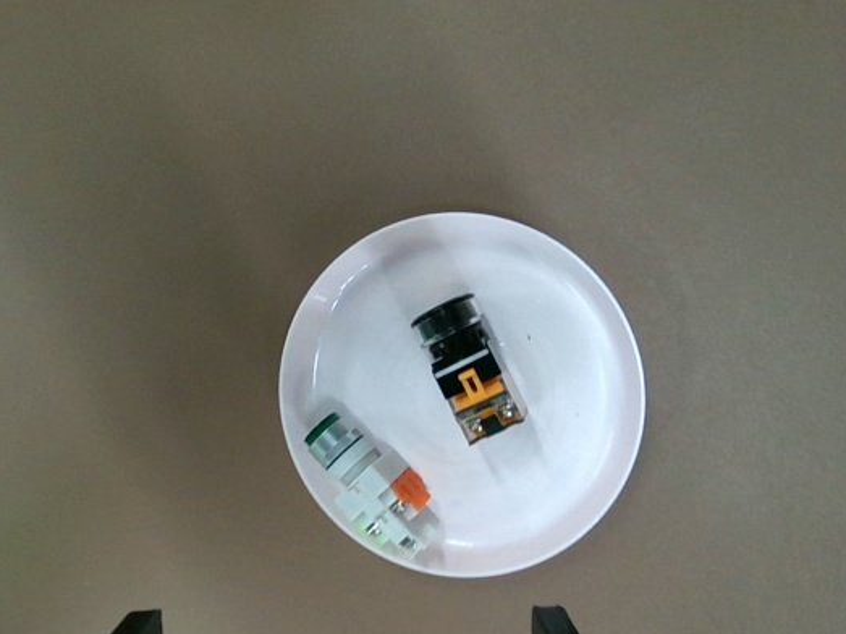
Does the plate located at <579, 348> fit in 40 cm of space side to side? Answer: yes
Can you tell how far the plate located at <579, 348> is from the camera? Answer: The distance from the camera to the plate located at <579, 348> is 30.6 cm.
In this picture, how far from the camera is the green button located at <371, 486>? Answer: From the viewpoint of this photo, the green button located at <371, 486> is 31.4 cm away.
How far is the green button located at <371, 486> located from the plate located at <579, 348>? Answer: From the green button located at <371, 486> to the plate located at <579, 348> it is 12.3 cm.
